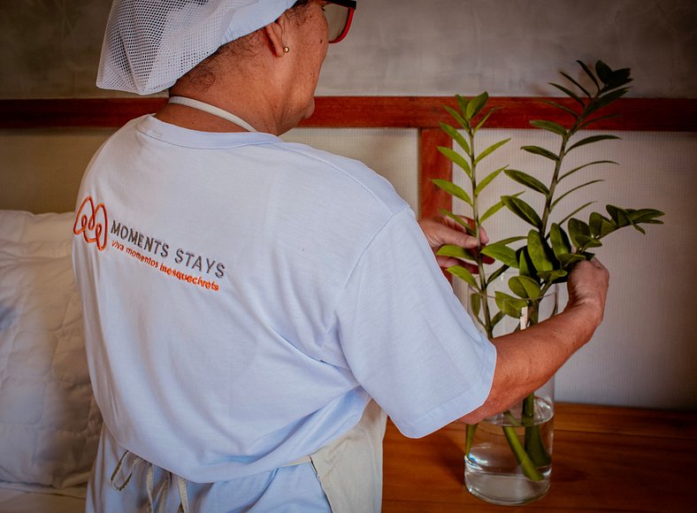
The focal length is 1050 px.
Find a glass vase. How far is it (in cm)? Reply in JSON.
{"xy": [517, 427], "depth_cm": 136.3}
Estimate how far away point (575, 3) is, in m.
1.536
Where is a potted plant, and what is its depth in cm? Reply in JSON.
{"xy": [529, 266], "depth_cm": 136.1}
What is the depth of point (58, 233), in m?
1.630
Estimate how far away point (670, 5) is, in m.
1.517
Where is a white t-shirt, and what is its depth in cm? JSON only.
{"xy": [261, 300], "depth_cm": 104.5}
